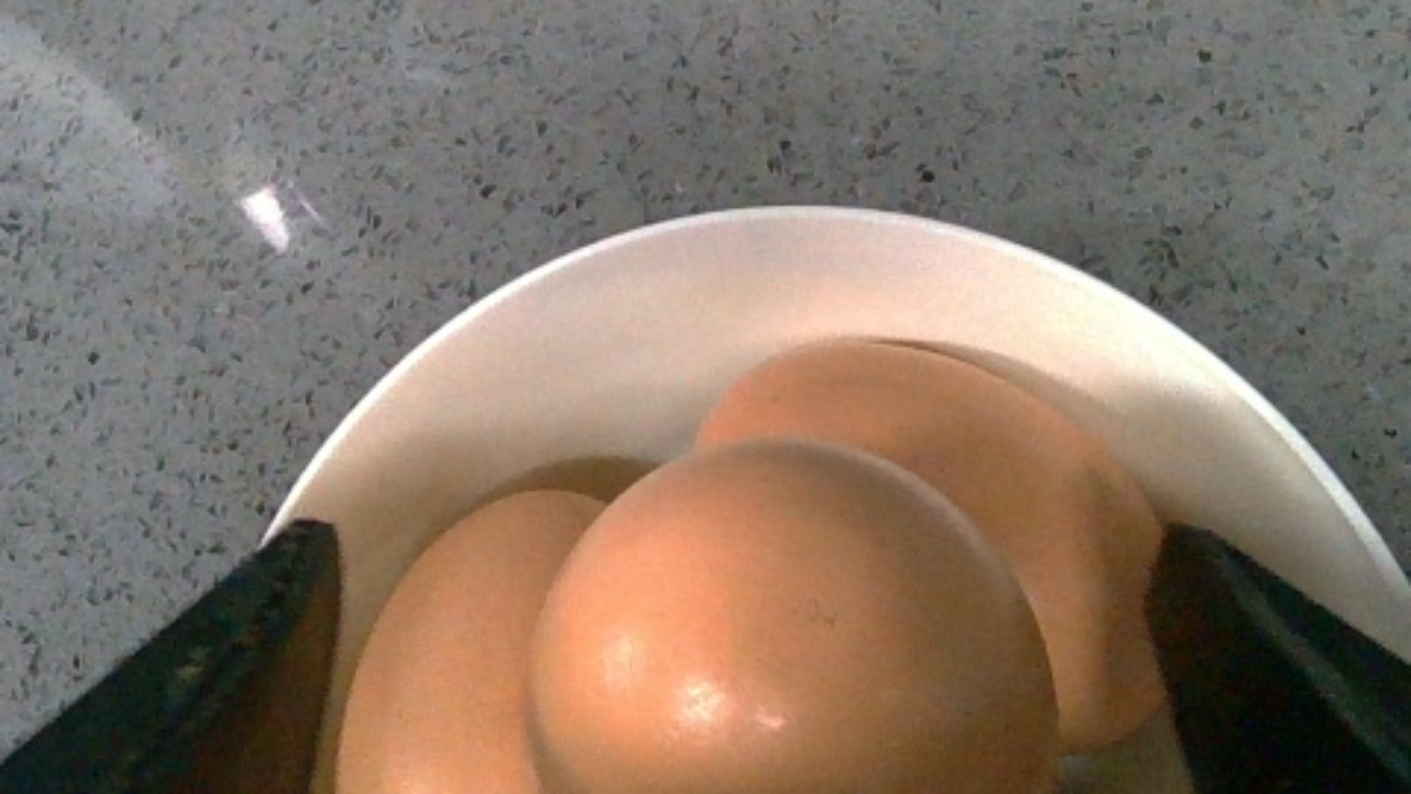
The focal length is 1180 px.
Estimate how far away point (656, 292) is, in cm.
13.6
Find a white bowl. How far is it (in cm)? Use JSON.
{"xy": [586, 369], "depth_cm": 13.9}
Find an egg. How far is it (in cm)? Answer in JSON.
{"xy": [789, 710], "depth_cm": 7.6}
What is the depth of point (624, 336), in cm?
13.8
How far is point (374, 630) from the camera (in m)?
0.13
